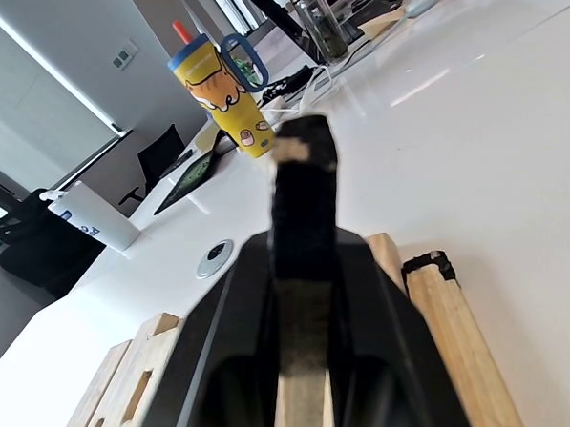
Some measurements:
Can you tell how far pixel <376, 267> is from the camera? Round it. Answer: 8 cm
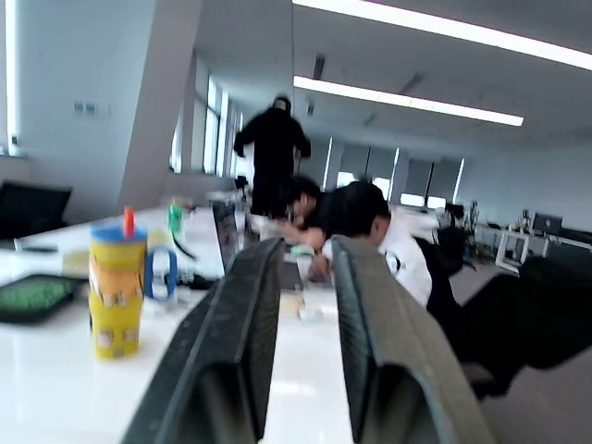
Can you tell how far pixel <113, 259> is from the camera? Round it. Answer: 45 cm
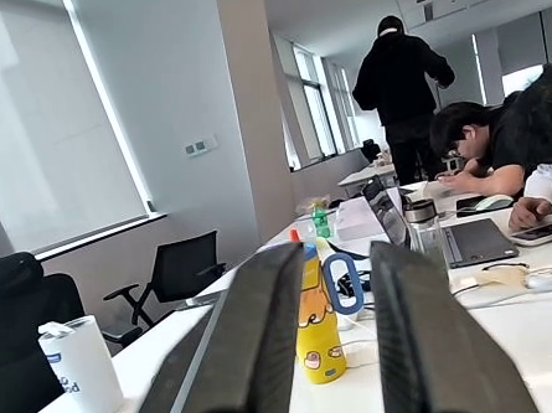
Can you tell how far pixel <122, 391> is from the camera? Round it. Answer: 71 cm
